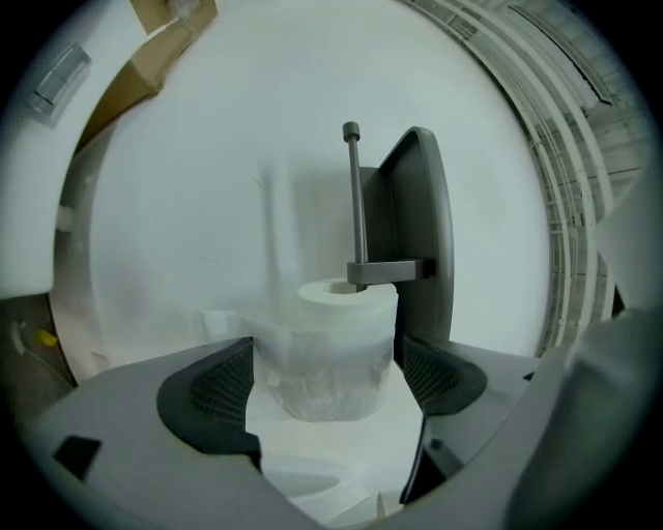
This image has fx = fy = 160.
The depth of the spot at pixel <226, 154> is 16.6 cm.
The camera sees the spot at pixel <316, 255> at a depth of 18.9 cm.
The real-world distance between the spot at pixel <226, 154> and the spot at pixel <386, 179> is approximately 21.9 cm.
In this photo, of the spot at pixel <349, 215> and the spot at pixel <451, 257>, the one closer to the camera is the spot at pixel <451, 257>.
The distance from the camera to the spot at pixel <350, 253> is 19.6 cm.
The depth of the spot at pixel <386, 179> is 17.7 cm.
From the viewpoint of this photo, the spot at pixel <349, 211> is 19.4 cm away.
